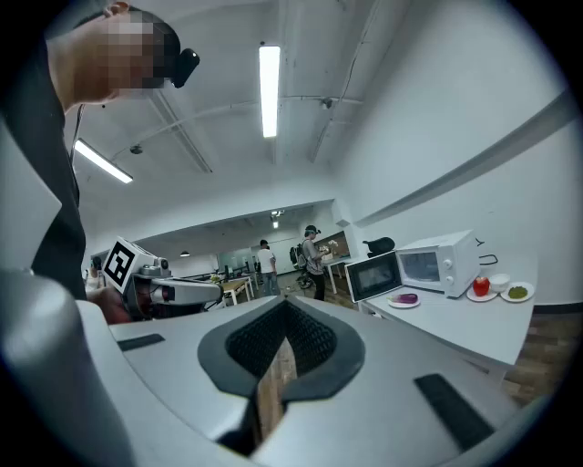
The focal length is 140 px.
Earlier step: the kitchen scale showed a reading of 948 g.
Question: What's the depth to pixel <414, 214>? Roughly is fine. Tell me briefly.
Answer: Maybe 149cm.

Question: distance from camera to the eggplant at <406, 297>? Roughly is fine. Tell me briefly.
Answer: Maybe 54cm.

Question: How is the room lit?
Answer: It is lit by long, bright tube lights on the ceiling.

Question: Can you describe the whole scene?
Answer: A wide-angle view looks past a dark gripper into a large room with pale walls. A person stands close on the left, and more people are in the background near some tables. On the right, a white table holds a microwave and dishes with what look like vegetables.

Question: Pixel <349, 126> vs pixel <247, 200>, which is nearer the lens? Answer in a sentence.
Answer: The closer one is pixel <349, 126>.

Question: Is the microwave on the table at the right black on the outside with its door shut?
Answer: No, the microwave is white on the outside and its door is open.

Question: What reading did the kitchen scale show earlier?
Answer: The kitchen scale showed 948 g.

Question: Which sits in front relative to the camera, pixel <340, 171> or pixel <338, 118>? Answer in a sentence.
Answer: I'd say pixel <338, 118>.

